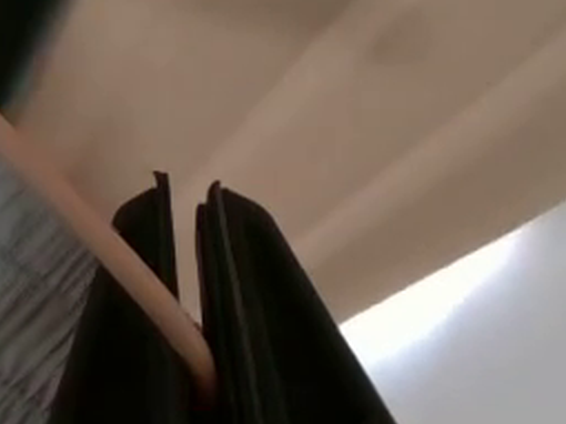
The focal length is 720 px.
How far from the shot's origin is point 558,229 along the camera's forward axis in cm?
84.4

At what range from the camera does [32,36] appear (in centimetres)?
47.2

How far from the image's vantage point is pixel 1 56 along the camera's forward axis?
47.7cm

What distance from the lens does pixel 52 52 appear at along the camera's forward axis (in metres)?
0.493

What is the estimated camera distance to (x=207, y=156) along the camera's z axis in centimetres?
70.5
